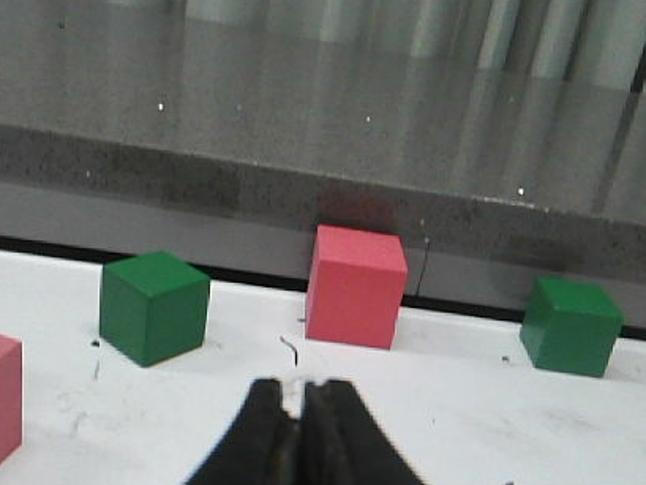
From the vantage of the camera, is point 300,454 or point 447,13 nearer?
point 300,454

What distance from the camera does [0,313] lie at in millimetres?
488

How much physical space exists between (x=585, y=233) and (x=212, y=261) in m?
0.276

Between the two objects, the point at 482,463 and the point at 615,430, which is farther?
the point at 615,430

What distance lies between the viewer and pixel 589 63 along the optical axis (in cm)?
114.2

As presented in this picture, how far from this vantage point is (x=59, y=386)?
1.408 ft

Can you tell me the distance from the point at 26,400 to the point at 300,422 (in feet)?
1.104

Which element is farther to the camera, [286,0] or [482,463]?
[286,0]

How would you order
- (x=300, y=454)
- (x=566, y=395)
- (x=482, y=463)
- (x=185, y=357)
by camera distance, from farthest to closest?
1. (x=566, y=395)
2. (x=185, y=357)
3. (x=482, y=463)
4. (x=300, y=454)

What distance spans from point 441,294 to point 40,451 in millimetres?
322

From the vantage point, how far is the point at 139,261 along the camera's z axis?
477 millimetres

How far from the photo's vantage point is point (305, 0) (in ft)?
3.652

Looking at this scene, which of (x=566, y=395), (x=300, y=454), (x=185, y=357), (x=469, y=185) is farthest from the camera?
(x=469, y=185)

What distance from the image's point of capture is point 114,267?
0.463 meters

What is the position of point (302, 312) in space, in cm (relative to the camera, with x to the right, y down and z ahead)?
(-1.5, 5.0, 55.8)

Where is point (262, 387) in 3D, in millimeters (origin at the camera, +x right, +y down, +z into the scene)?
(-9, 22, 118)

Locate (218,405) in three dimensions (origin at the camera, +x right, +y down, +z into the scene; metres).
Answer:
(-0.059, 0.092, 0.437)

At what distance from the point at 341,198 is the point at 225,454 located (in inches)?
18.45

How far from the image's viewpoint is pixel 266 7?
1.133m

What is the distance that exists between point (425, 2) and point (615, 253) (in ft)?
2.047

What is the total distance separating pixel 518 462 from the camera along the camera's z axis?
1.432ft

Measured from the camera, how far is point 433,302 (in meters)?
0.599

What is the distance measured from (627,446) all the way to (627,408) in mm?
46
